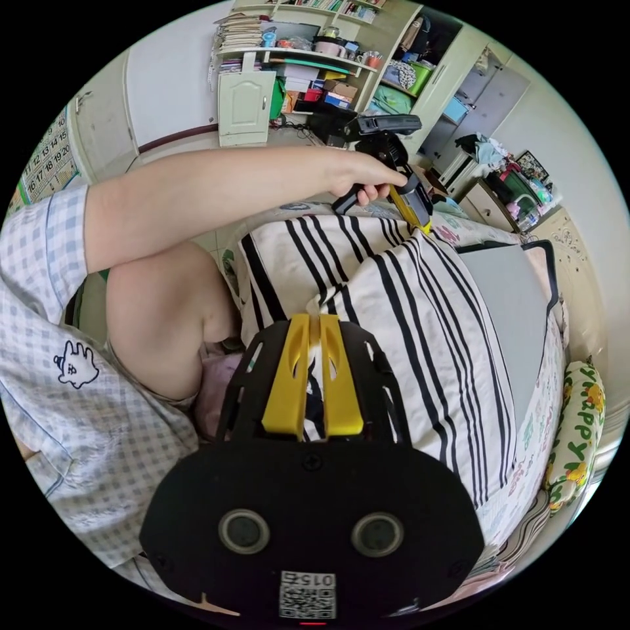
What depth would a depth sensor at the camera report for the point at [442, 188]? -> About 1304mm
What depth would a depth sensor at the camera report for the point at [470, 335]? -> About 208mm
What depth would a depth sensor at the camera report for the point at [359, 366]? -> About 81mm
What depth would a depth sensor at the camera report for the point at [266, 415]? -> About 62mm
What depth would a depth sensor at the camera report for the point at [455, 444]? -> About 158mm
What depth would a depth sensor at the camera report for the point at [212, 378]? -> About 417mm
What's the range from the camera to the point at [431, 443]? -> About 153mm
